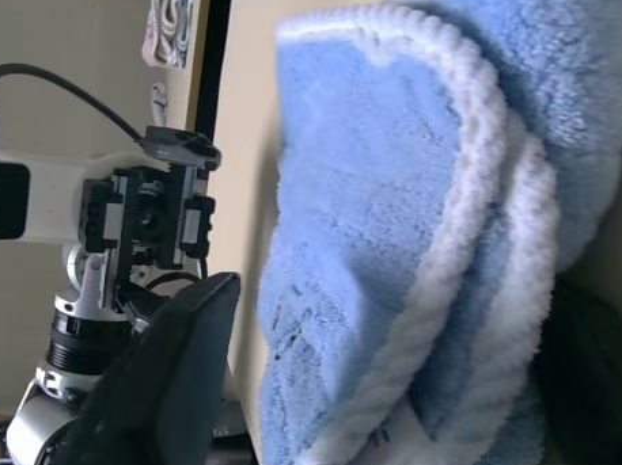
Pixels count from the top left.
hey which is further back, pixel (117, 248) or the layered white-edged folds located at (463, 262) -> The farther one is pixel (117, 248).
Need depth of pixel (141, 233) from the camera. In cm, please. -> Approximately 30.2 centimetres.
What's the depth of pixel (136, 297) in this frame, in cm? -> Around 28.4 centimetres.
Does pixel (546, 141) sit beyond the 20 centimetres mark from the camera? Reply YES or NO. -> NO
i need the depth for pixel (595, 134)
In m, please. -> Somewhere near 0.101 metres.
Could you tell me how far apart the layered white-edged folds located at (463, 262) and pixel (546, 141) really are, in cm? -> About 2.8 centimetres, straight-line.
